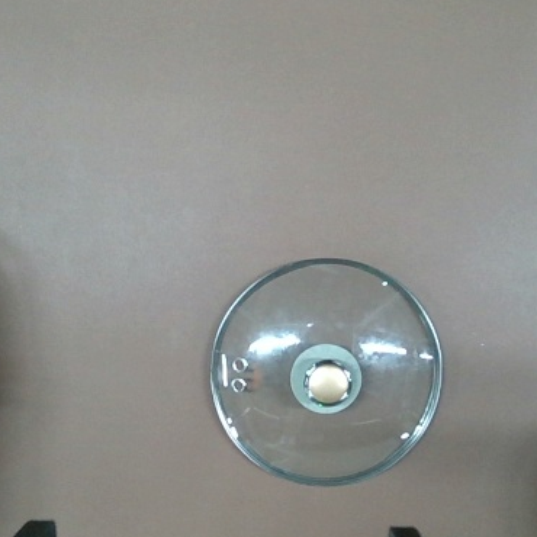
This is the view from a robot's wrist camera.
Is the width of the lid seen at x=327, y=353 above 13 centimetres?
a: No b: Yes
b
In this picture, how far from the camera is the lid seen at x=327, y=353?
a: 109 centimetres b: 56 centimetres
b
